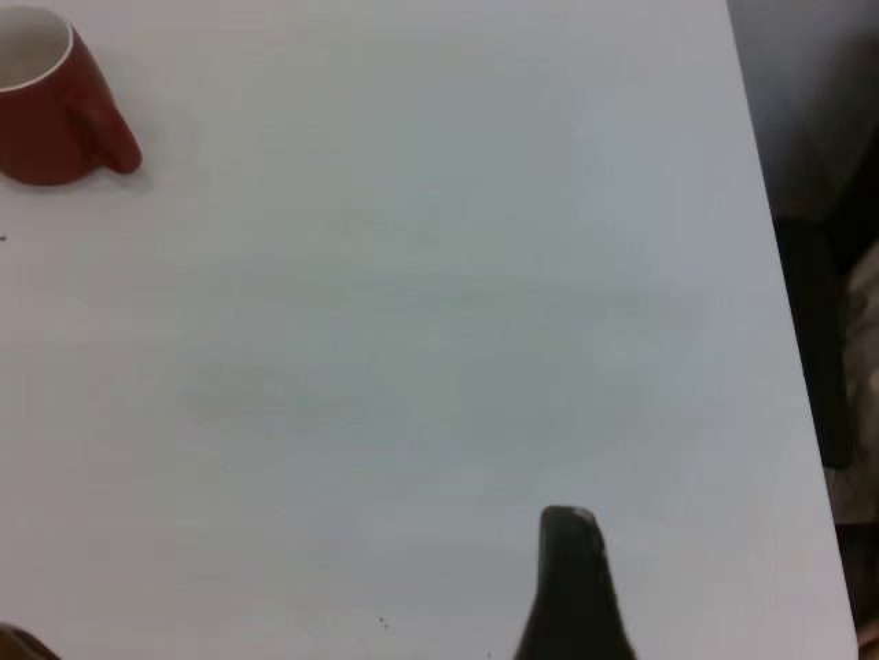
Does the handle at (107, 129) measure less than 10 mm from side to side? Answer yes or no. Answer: no
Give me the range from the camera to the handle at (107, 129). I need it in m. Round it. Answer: 0.53 m
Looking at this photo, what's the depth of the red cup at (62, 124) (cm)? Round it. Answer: 53 cm
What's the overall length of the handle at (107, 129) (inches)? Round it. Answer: 2 in
